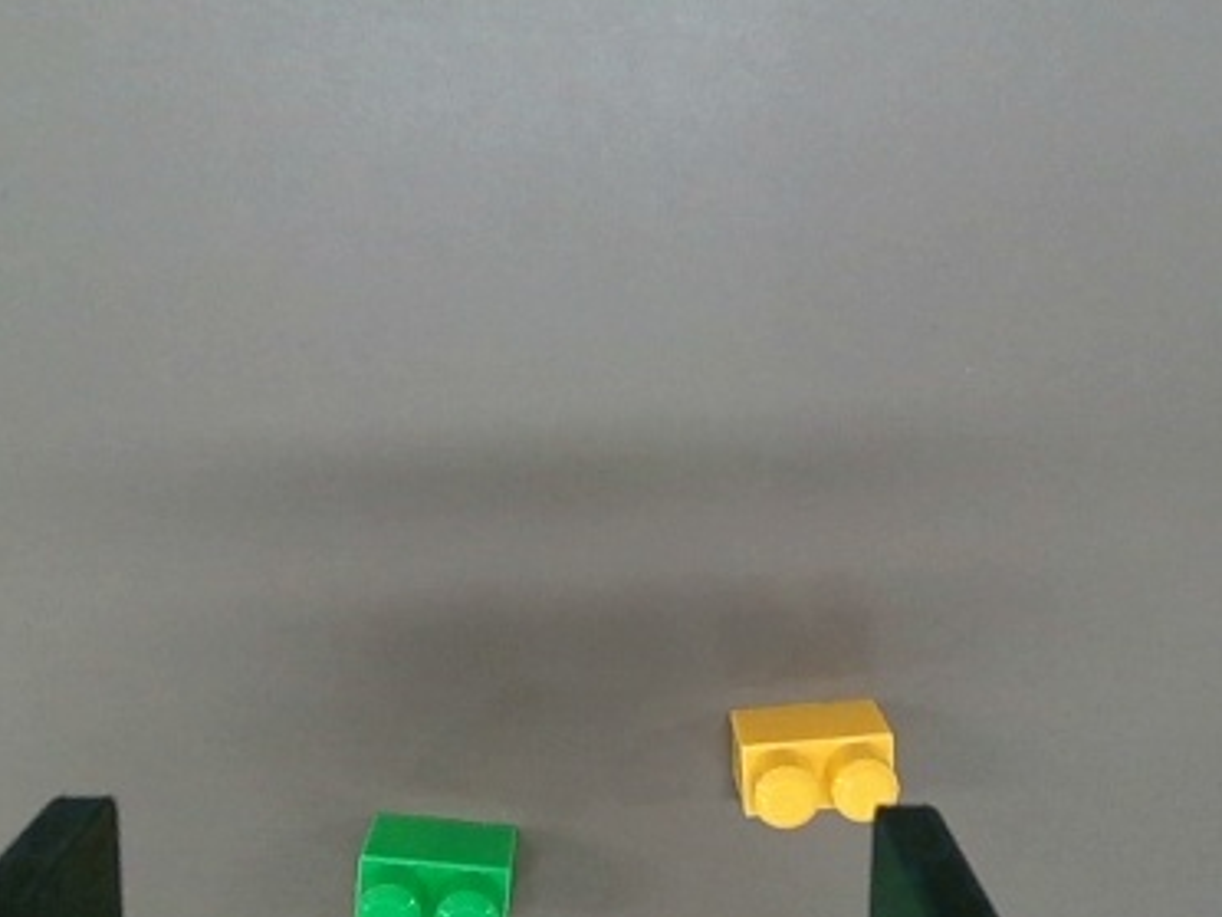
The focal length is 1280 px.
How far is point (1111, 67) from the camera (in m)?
0.515
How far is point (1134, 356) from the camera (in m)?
0.529
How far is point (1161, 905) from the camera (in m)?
0.562
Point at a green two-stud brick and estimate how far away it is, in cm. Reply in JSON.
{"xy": [435, 875], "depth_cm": 51.7}
